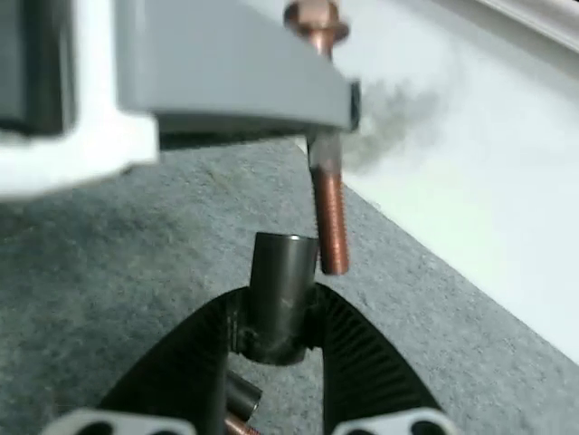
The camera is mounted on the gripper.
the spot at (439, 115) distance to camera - 43.7 cm.
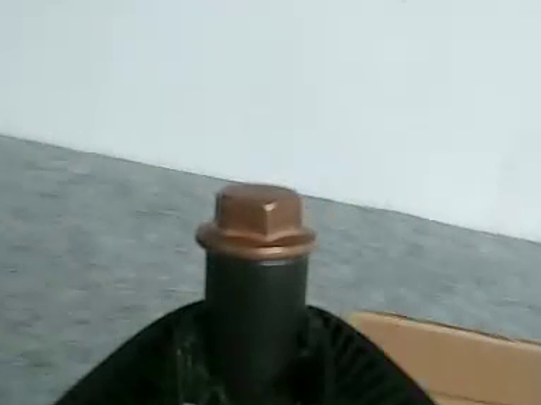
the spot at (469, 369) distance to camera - 30.7 cm.
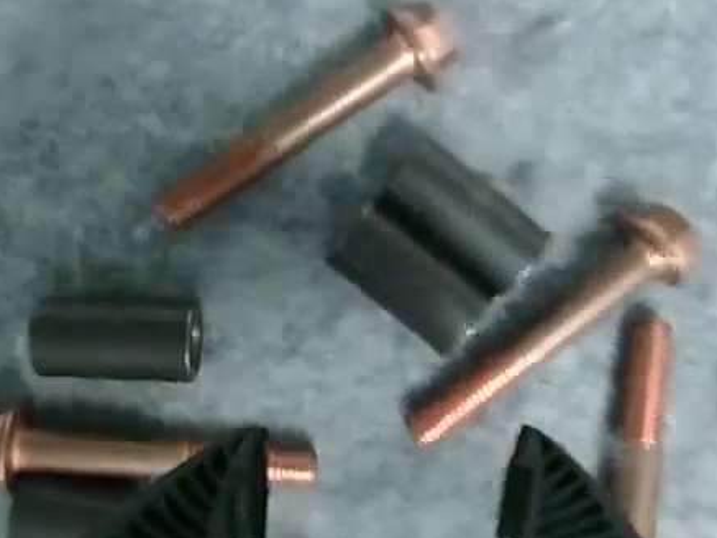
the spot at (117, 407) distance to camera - 16.3 cm.
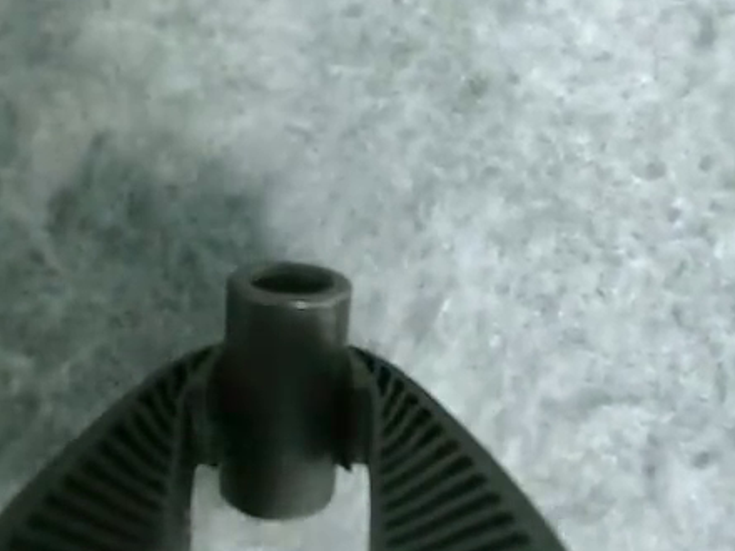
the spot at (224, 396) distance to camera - 11.3 cm.
